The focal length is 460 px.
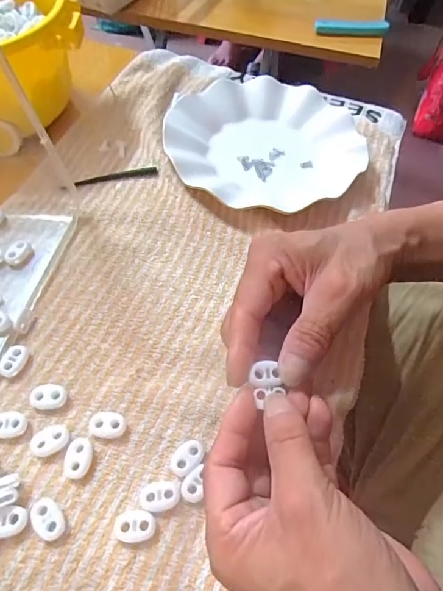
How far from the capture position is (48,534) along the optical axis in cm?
25.7

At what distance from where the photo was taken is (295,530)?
19.5cm

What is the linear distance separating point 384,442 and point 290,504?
0.21 m

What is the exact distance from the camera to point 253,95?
1.534 feet

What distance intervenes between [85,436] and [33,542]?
0.194 feet

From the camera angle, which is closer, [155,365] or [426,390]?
[155,365]

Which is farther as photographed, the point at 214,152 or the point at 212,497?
the point at 214,152

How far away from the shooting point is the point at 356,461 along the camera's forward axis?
1.250ft

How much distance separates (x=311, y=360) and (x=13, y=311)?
213 mm

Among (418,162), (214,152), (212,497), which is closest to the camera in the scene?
(212,497)

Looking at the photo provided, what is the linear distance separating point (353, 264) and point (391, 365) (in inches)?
6.69

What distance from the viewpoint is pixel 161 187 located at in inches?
15.99

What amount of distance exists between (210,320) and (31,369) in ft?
0.41

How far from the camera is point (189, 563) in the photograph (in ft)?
0.84

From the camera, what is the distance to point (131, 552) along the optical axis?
0.26 m

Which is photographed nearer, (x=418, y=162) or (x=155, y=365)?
(x=155, y=365)

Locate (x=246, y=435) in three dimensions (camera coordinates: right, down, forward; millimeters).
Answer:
(13, 74, 248)

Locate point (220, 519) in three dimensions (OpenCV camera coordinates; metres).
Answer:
(-0.001, 0.106, 0.223)

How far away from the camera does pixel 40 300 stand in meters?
0.34

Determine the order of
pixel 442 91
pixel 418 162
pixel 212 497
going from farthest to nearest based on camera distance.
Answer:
1. pixel 418 162
2. pixel 442 91
3. pixel 212 497

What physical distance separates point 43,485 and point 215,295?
0.17 m

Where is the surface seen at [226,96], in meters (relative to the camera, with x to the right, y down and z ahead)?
(0.005, -0.206, 0.461)

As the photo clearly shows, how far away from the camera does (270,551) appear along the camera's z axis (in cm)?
20.4
